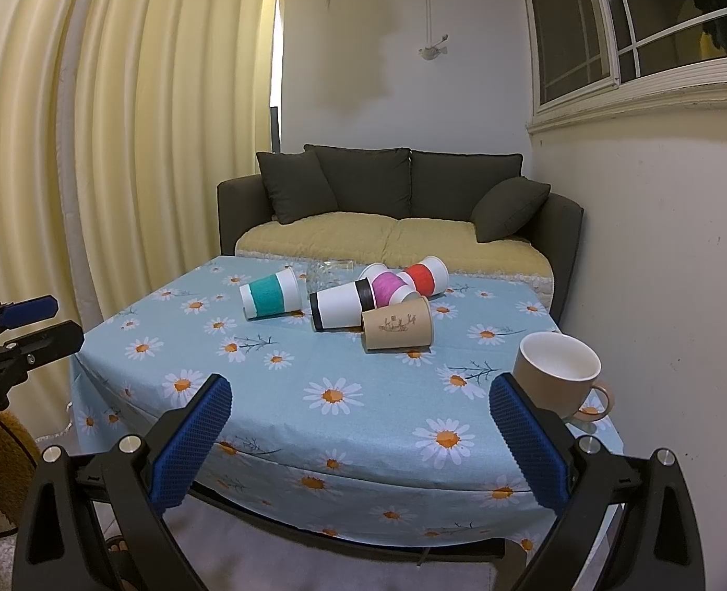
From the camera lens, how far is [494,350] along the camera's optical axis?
1.421 feet

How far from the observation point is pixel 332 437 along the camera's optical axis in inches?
11.53

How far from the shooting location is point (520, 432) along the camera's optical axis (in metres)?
0.085

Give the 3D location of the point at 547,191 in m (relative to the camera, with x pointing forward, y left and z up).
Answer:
(0.962, -0.654, 0.364)

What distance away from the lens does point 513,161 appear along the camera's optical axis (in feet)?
4.190

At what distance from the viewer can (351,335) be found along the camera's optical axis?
1.545 ft

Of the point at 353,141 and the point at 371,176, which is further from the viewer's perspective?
the point at 353,141

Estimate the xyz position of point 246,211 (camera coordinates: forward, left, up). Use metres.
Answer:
(1.173, 0.459, 0.331)

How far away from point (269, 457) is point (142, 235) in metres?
1.046

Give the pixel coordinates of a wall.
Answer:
(675, 309)

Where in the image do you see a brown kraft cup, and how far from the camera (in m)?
(397, 330), 0.410 m

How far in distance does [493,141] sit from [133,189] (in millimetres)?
1639

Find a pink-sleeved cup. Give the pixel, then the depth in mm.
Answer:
(388, 288), 505 mm

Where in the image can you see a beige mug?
(558, 375)

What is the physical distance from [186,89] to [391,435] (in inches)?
56.44

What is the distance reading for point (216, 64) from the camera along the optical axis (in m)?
1.101

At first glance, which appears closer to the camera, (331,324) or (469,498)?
(469,498)

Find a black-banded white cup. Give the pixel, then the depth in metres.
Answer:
[344,304], 0.460 metres

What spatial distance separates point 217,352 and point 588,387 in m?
0.462

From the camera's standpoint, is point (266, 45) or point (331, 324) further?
point (266, 45)

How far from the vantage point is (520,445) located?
8.5 centimetres

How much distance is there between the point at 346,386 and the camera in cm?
36.5

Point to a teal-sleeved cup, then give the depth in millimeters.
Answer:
(272, 293), 491 millimeters
